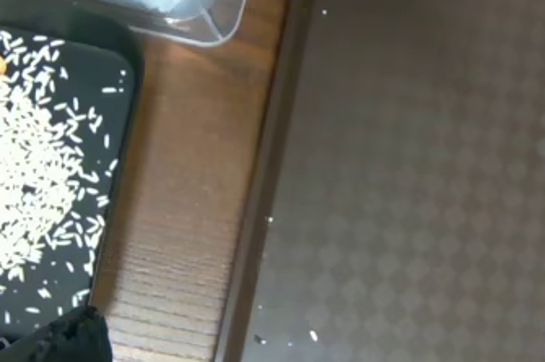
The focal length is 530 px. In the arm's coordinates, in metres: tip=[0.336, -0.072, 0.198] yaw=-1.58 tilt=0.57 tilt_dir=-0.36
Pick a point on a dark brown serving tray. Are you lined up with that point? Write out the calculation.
Dark brown serving tray: at (425, 232)
Where the gripper would land: (242, 233)
Gap right in the picture ≈ 0.108 m
Gap up in the picture ≈ -0.001 m
Picture right, in the arm's axes = (cos(yaw), sin(yaw)) = (cos(-1.58), sin(-1.58)) = (-0.009, -1.000)
Picture up, in the arm's axes = (-sin(yaw), cos(yaw)) = (1.000, -0.009)
Move = gap right × picture right + gap up × picture up = 0.108 × (-0.009, -1.000) + (-0.001) × (1.000, -0.009) = (-0.002, -0.108) m
Goal = tip + move = (0.336, -0.072) + (-0.002, -0.108) = (0.334, -0.180) m
Distance to move = √((-0.002)² + (-0.108)²) = 0.108 m
Lined up (within 0.02 m)? 0.108 ≥ 0.02, so no
